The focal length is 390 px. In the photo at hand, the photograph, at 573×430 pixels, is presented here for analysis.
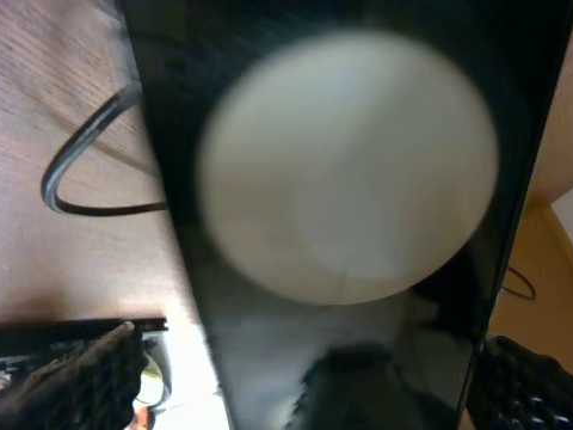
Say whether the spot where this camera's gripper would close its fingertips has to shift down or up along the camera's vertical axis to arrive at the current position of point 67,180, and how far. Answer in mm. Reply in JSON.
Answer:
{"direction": "up", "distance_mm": 50}

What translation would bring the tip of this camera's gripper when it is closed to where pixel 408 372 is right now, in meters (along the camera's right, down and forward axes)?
(0.024, 0.006, 0.001)

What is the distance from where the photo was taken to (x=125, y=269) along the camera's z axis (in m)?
0.33

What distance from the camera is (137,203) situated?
22.7 cm

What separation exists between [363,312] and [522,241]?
87.3 cm

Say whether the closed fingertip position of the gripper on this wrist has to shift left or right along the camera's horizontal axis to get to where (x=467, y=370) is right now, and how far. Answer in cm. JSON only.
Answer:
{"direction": "right", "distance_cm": 4.0}

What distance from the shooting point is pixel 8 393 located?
0.07m

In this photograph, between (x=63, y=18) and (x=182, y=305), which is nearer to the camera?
(x=63, y=18)

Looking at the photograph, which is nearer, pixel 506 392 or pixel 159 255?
pixel 506 392

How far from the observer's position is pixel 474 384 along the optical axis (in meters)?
0.10

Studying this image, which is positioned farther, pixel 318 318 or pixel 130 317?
pixel 130 317

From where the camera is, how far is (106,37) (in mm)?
121

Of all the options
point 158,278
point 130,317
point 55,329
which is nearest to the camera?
point 158,278

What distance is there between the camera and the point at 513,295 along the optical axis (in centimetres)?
77.8

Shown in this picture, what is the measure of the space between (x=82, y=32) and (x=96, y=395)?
3.89 inches

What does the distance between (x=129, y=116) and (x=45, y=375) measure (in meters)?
0.11

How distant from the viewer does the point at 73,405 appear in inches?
2.85

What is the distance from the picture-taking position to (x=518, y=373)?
3.07 inches

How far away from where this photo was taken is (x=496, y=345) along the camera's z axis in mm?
89

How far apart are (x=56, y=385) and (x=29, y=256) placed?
0.22 meters

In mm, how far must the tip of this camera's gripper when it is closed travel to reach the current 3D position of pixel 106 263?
255

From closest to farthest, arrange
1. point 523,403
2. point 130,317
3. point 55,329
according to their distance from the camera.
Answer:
point 523,403 < point 55,329 < point 130,317

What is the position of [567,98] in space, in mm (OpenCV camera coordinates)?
(206, -86, 267)

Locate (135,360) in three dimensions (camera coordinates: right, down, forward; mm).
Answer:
(-36, 35, 96)

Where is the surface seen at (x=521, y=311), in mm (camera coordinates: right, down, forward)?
(488, 200, 765)

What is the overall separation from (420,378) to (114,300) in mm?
389

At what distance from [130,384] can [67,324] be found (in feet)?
1.39
